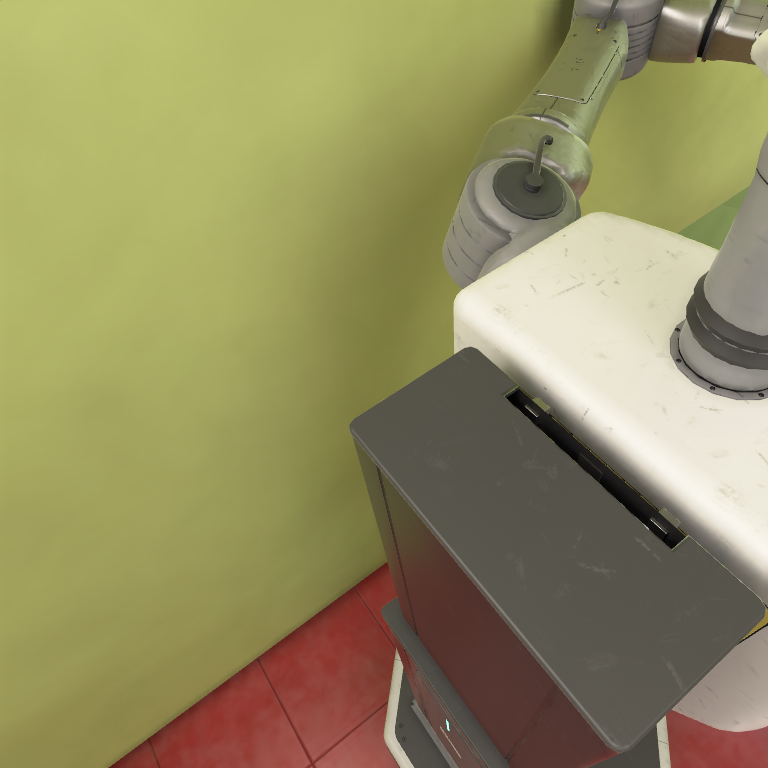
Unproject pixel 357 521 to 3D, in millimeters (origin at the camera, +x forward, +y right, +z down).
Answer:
(1330, -61, 314)

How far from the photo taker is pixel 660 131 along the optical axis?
1.049m

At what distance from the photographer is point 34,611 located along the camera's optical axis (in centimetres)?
87.1

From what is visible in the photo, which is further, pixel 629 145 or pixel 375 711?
pixel 375 711

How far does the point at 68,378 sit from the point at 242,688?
3.622 ft

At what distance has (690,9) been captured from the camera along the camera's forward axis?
2.162 ft

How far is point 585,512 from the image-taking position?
0.947 ft

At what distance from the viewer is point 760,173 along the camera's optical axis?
256 millimetres

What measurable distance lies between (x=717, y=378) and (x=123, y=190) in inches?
20.85

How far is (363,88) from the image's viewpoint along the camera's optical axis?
644 millimetres

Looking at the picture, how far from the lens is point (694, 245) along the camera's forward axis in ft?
1.336

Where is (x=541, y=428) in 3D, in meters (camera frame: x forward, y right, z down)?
(0.345, 0.093, 0.026)

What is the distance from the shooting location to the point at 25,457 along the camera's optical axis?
0.688 metres

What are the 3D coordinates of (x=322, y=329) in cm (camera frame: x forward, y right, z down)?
(85.2, -9.0, -8.0)

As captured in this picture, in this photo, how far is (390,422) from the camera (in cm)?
33.3

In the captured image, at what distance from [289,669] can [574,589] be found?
1.390 m

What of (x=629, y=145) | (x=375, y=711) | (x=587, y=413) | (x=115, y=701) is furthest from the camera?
(x=375, y=711)

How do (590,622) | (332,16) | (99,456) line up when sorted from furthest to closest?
1. (99,456)
2. (332,16)
3. (590,622)

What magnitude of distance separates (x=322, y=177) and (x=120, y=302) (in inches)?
10.60

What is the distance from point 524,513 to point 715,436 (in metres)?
0.119

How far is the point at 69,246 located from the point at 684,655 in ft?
1.939

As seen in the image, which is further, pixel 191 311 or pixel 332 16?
pixel 191 311

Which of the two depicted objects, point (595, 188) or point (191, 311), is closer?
point (191, 311)
